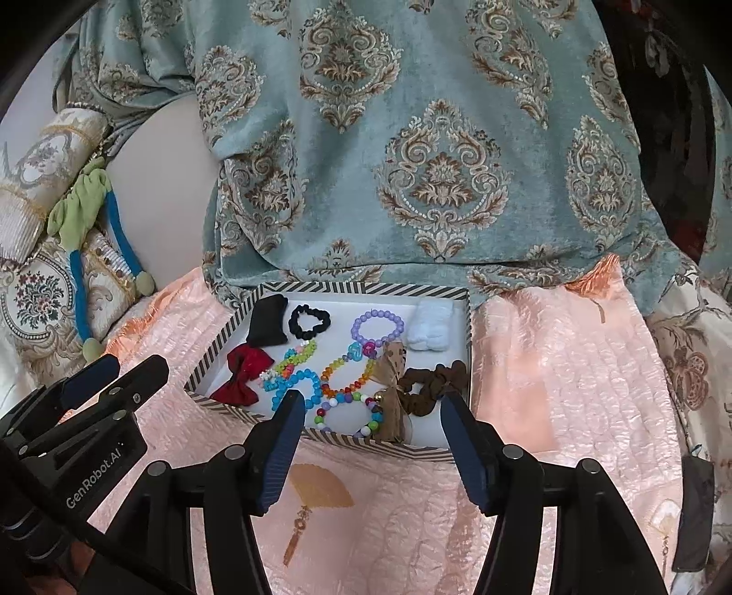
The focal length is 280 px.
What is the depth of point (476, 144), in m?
0.349
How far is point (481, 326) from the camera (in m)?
0.340
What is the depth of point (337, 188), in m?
0.426
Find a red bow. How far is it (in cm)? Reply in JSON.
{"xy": [247, 362], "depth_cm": 33.9}
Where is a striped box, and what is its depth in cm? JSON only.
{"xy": [397, 290], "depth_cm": 39.4}
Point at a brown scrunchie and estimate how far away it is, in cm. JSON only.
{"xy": [433, 381], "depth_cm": 27.1}
